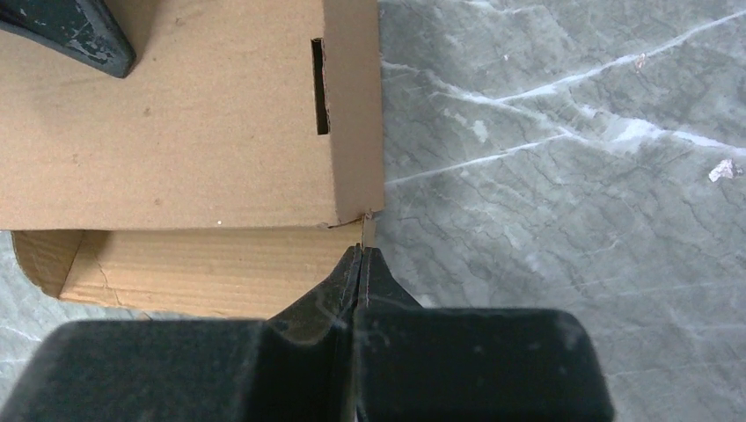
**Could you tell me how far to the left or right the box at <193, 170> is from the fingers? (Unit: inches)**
Left: 2.5 inches.

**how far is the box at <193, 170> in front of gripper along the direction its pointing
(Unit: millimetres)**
20 millimetres.

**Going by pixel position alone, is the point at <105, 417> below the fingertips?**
Yes.

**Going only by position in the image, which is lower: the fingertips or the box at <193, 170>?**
The fingertips.

